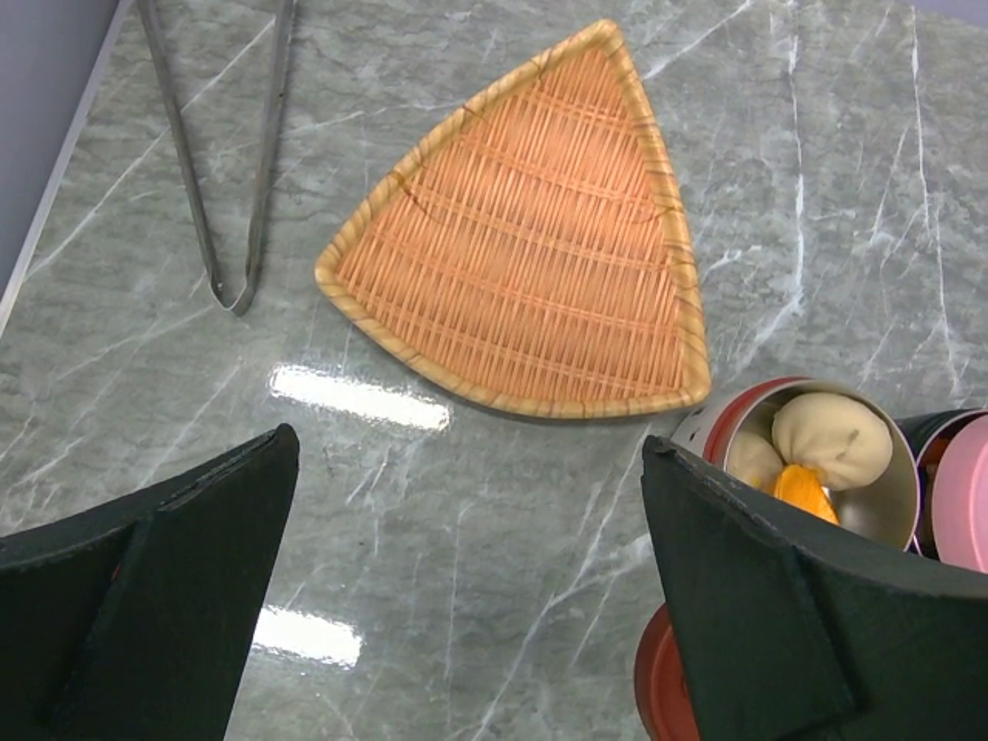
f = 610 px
Looking at this frame, how far are the fingertips from the marble, in millimetres?
227
Looking at this frame, how far are the fingertips from the pink lid, in millimetres?
292
Looking at this frame, how far are the fingertips from the woven plate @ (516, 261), in millimetres?
243
